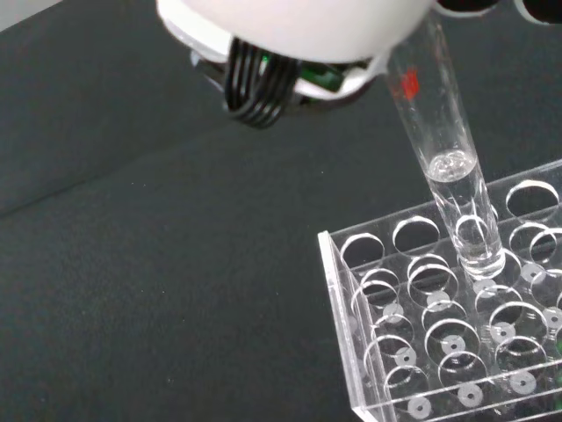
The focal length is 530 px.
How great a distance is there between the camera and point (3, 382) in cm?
36.0

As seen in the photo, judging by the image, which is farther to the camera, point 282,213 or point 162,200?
point 162,200

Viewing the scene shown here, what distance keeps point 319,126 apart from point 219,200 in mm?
87

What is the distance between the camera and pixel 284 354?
29.4 centimetres

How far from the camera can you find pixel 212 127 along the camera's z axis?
0.419 meters

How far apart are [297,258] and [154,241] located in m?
0.113

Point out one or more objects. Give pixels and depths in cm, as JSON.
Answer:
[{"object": "rack", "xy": [439, 324], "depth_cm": 25.1}]

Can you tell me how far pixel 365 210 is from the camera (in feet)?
1.063

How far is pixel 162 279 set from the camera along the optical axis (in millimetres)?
356

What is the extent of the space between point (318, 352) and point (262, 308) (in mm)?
45

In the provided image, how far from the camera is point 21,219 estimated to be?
44.8cm

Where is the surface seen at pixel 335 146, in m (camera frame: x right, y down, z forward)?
(0.035, -0.044, 0.361)

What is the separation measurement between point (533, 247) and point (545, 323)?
36 millimetres

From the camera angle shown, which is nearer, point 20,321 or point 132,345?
point 132,345

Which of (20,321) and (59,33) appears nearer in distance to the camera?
(20,321)

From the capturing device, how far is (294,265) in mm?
322

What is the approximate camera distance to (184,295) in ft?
1.119

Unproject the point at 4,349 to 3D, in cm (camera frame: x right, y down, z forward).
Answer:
(-19.3, 9.6, 37.6)
